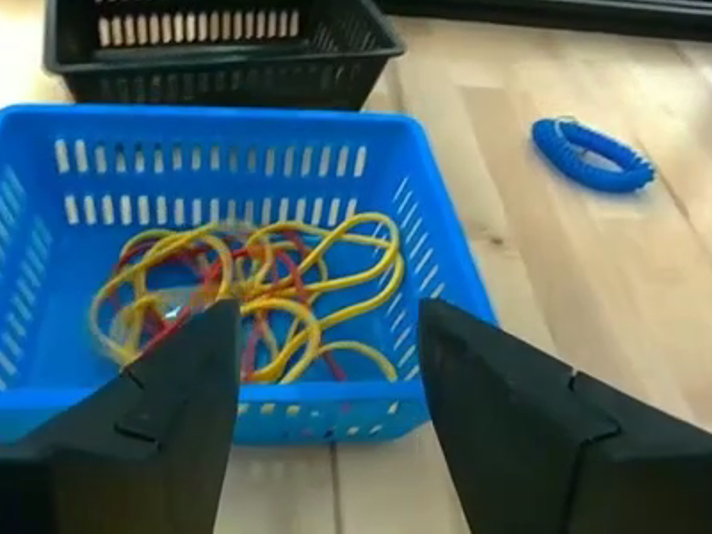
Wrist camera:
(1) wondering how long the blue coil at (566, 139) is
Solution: 59 mm.
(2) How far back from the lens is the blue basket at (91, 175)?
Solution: 214 mm.
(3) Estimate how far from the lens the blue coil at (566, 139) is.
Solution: 307 mm.
